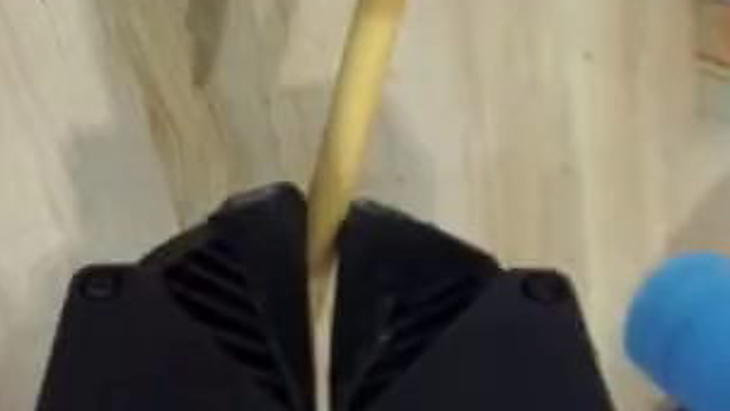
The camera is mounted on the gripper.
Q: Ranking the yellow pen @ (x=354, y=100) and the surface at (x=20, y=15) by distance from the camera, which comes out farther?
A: The surface at (x=20, y=15).
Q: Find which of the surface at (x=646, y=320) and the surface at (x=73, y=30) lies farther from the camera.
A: The surface at (x=646, y=320).
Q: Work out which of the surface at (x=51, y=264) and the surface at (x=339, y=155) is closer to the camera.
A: The surface at (x=339, y=155).
